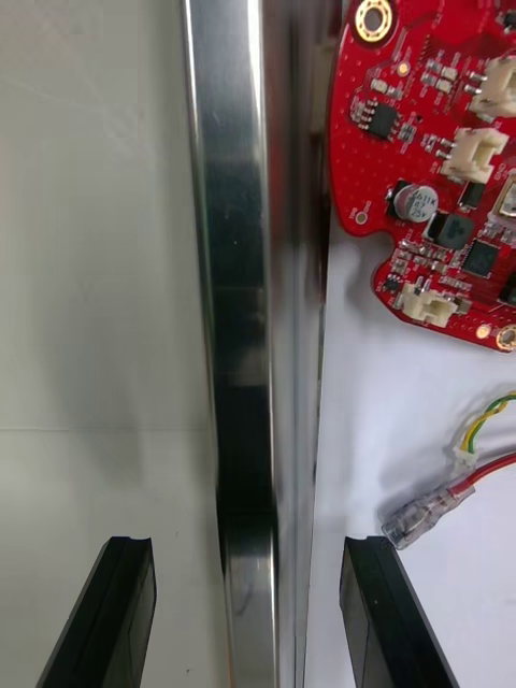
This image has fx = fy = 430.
How far off is point 77,160 from the light bench at 97,269? [cm] Number only. Answer: 2.3
what is distance of the light bench at 97,269 to the camera
[cm] Number only. Answer: 9.7
Distance from point 283,252 to point 124,424? [cm] Number only. Answer: 6.5
What's the depth of point 91,511 in this frame? [cm] Number only. Answer: 12.0
